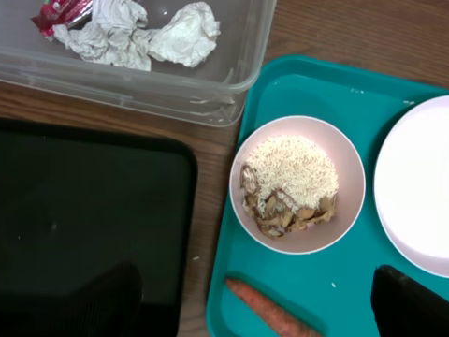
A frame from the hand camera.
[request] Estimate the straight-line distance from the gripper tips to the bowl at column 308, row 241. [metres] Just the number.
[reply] 0.190
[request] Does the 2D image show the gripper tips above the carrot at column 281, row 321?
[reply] Yes.
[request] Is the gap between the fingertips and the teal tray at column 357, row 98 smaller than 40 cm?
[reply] Yes.
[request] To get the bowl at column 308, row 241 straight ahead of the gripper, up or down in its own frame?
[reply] down
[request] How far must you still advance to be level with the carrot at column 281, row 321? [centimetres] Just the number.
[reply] 12.3
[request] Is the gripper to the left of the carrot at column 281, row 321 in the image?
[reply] Yes.
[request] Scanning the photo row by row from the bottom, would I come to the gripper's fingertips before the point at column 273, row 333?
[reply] No.
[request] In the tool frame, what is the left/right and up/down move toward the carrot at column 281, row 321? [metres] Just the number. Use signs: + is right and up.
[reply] 0.022, -0.183
